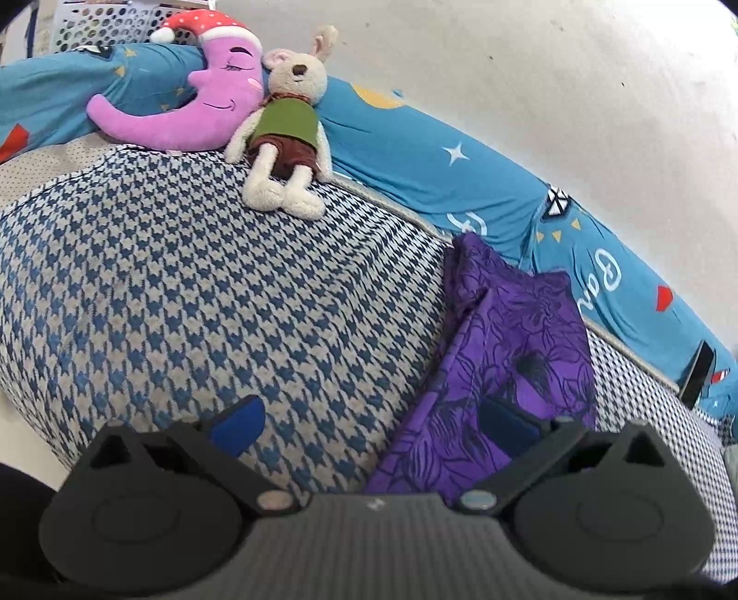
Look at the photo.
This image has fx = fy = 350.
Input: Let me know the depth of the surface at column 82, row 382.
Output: about 17.2 centimeters
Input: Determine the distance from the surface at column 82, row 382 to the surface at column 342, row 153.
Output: about 53.7 centimeters
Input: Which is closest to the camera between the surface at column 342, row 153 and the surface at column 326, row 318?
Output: the surface at column 326, row 318
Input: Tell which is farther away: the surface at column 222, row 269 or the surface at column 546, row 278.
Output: the surface at column 546, row 278
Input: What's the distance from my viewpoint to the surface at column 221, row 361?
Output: about 23.3 centimeters
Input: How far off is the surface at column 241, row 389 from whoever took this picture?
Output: about 22.5 centimeters
